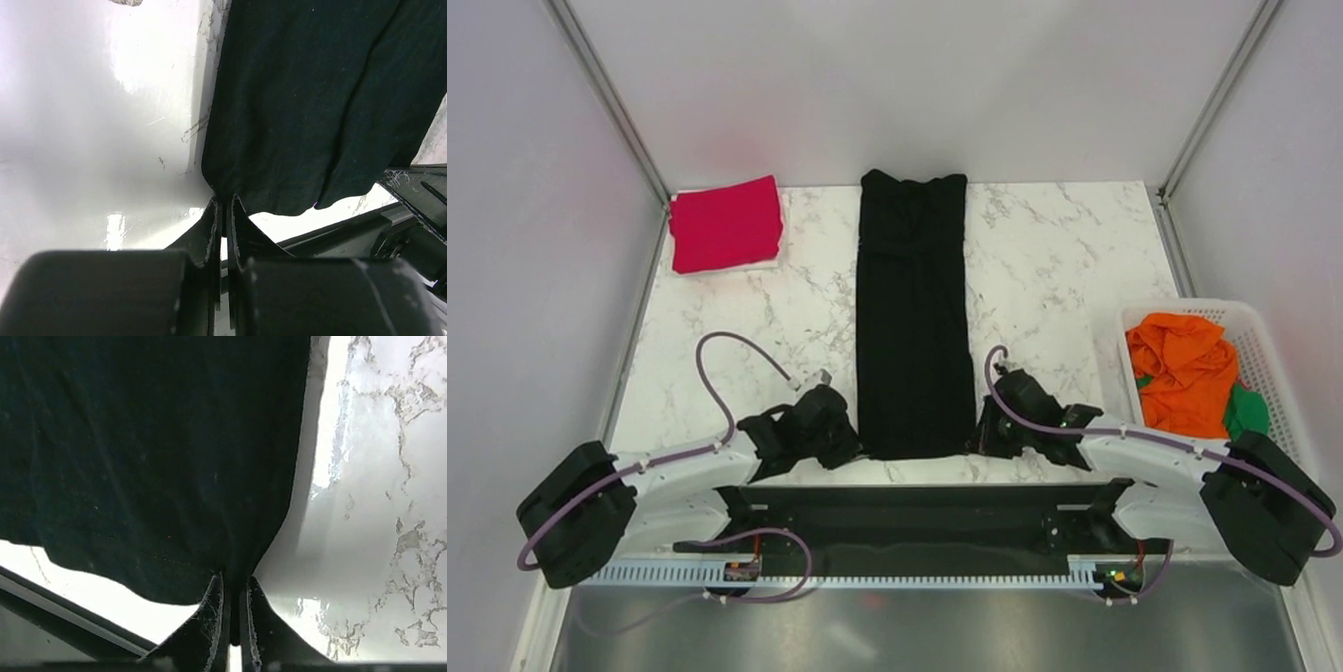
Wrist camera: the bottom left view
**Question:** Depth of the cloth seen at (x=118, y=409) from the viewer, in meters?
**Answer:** 0.145 m

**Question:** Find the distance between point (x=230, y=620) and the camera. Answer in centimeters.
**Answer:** 10.3 cm

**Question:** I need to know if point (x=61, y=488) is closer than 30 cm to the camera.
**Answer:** Yes

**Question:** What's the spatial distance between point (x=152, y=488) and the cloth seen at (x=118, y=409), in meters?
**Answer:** 0.029 m

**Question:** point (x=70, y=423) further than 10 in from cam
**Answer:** No

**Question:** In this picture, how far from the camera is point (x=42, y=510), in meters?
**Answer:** 0.194 m

